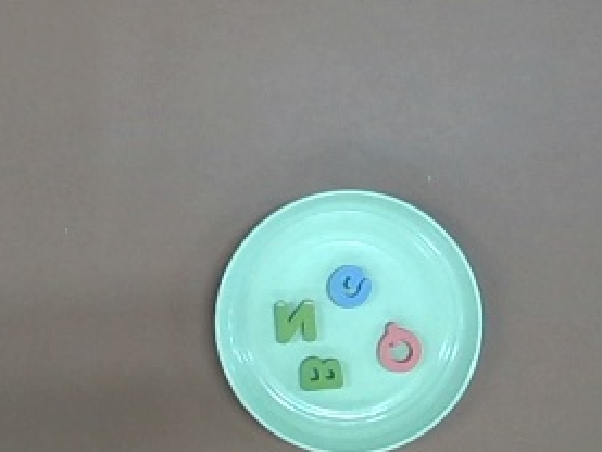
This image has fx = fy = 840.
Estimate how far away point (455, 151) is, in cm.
64.9
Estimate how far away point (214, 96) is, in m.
0.653
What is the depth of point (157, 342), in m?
0.653
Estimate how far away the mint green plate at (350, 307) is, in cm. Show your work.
Physical size ≈ 19.9 cm
Opposite edges: (216, 323), (481, 323)
Apparent size = 481 − 216 = 265 px
Distance = focal length × physical size ÷ apparent size = 840 × 19.9 ÷ 265 = 63.1 cm
